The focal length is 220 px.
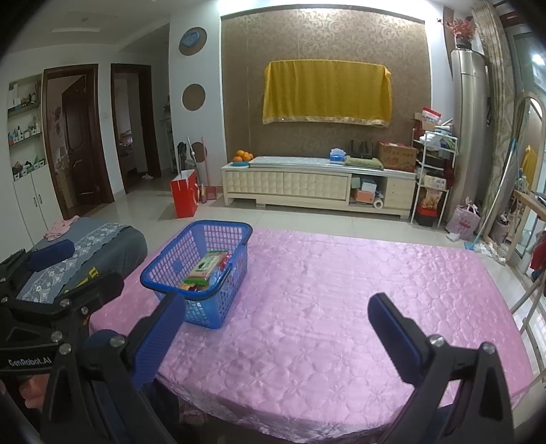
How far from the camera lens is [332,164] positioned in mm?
1744

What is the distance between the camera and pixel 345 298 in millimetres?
473

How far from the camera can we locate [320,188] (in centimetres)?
179.5

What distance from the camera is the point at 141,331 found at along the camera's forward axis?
0.071 metres

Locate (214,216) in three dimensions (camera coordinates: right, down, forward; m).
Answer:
(-0.526, -0.051, 1.917)

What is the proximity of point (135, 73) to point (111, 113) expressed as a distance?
3.793 ft

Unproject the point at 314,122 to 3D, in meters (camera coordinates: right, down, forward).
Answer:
(0.379, -0.921, 1.855)

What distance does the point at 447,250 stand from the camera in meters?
0.582

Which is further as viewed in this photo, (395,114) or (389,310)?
(395,114)

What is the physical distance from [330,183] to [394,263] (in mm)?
1273

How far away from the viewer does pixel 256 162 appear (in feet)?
6.191

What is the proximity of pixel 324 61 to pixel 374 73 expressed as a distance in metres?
0.453

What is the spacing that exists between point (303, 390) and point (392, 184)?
1.730m

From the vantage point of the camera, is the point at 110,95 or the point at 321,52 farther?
the point at 110,95

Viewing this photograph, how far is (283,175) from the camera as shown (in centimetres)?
182.4

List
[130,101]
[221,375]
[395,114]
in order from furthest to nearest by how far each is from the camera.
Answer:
[130,101] > [395,114] > [221,375]

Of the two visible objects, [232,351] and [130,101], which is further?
[130,101]

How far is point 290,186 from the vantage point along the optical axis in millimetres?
1856

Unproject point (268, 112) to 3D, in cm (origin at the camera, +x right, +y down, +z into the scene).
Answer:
(-4.6, -99.8, 182.9)

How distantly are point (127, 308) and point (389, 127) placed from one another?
218.4 cm

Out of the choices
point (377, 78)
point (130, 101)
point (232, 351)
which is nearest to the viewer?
point (232, 351)

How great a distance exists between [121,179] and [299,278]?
124.81 inches

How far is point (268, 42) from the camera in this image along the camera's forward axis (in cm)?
157.1
